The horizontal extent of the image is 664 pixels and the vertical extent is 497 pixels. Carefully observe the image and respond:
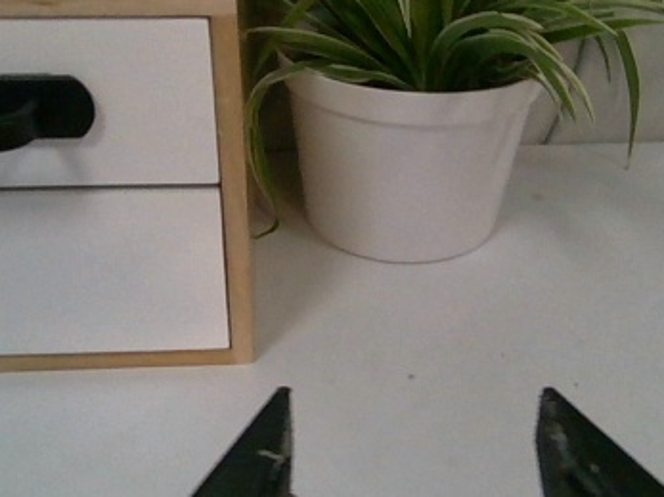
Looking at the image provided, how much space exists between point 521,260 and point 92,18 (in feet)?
1.068

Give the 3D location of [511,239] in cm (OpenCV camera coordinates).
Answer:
(12.7, -0.6, 53.9)

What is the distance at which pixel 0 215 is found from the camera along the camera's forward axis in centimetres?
35.8

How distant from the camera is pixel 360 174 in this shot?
471 millimetres

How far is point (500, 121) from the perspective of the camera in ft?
1.473

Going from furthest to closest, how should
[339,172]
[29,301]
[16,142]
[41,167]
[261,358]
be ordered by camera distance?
1. [339,172]
2. [261,358]
3. [29,301]
4. [41,167]
5. [16,142]

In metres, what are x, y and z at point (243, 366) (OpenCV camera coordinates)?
(-0.049, 0.065, 0.425)

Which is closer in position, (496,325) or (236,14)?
(236,14)

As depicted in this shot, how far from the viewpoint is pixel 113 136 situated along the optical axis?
1.109 feet

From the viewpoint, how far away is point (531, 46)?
374 mm

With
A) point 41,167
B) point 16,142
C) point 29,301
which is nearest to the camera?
point 16,142

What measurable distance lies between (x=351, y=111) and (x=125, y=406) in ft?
0.672

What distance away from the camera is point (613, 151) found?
2.151 ft

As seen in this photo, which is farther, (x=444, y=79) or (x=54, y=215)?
(x=444, y=79)

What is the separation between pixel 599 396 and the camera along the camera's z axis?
411mm

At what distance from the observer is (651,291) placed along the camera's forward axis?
493 millimetres

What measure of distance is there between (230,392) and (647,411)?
8.72 inches

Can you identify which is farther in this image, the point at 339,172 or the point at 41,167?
the point at 339,172

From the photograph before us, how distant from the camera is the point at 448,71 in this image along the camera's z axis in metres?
0.463

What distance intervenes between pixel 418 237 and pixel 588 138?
0.251 meters

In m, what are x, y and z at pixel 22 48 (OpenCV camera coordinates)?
(-0.129, -0.083, 0.314)

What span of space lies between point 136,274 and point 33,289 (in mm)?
53

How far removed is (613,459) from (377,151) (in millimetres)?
378
